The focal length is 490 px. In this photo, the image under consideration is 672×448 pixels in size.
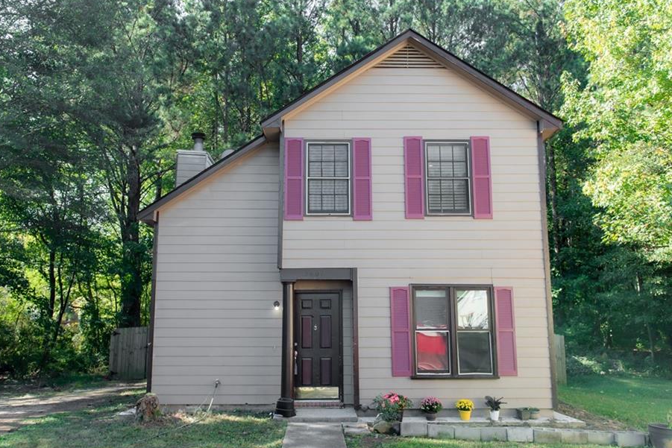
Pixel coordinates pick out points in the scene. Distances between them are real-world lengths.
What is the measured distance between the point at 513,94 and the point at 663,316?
35.0 ft

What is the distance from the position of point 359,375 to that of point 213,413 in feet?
8.84

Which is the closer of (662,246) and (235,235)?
(235,235)

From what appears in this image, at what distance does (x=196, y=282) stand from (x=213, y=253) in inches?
24.9

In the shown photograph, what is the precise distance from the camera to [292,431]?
24.2 ft

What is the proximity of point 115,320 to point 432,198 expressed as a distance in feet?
40.7

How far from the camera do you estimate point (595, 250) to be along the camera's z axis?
59.1ft

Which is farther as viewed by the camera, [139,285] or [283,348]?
[139,285]

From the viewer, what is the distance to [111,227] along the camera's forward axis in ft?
60.4

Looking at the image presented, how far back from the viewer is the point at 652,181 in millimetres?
12064

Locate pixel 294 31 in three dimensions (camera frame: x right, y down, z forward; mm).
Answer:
(-1549, -7096, 18355)

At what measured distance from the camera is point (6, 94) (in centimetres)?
1172

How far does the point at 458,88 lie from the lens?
9.55 metres

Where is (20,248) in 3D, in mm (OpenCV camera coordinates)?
(-9150, 716, 14139)

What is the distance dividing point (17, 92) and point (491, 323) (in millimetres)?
11858

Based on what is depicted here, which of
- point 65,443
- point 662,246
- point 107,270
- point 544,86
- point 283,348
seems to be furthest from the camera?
point 544,86

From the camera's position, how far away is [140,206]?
2074 cm

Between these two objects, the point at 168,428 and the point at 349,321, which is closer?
the point at 168,428

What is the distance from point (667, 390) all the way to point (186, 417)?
39.9 feet

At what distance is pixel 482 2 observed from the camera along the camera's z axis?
19518 mm

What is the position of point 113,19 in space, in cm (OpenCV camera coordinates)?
(-597, -549, 1326)

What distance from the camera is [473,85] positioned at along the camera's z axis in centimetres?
957

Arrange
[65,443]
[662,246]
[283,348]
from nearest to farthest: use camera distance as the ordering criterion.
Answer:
[65,443], [283,348], [662,246]
